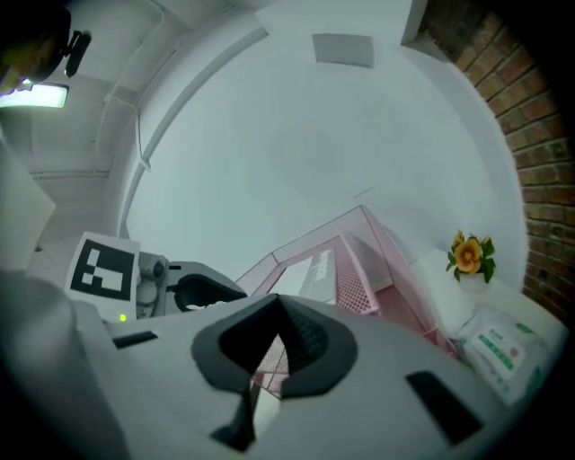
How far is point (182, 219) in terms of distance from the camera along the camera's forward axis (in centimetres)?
64.9

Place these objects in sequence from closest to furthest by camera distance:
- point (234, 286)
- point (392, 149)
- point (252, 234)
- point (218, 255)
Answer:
point (234, 286), point (392, 149), point (252, 234), point (218, 255)

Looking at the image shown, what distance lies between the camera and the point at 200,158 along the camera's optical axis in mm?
548

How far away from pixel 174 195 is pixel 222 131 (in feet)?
1.504

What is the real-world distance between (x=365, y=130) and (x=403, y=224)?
0.323 m

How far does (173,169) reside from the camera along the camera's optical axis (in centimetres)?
62.4

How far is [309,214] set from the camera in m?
0.439

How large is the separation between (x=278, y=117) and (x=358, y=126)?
281 millimetres

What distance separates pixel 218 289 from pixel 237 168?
1.538 ft

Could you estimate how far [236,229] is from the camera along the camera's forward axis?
54.0cm

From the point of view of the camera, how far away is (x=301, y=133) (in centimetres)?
40.3

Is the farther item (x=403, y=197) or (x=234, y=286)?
(x=403, y=197)

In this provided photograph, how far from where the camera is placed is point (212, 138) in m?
0.513

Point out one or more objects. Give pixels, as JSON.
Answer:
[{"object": "organizer", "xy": [359, 269]}]

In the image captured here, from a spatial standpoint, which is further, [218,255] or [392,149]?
[218,255]

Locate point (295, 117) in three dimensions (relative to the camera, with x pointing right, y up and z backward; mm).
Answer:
(34, 398, -397)

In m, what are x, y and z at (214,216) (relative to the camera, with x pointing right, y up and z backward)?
(-0.320, 0.063, -0.569)

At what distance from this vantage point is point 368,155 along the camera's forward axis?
353 mm
